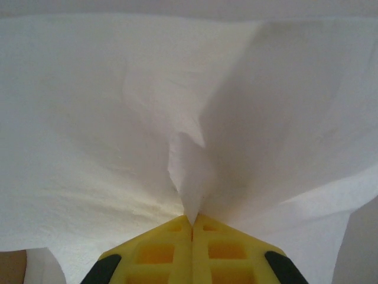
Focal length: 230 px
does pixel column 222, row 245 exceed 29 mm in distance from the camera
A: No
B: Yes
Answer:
B
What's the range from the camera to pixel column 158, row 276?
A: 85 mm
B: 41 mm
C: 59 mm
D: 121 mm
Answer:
C
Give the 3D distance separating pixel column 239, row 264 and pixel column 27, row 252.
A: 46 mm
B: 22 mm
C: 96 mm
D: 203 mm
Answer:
D
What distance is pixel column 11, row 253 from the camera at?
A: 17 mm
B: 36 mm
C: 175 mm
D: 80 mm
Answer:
C
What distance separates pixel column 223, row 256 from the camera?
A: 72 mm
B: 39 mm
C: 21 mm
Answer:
A
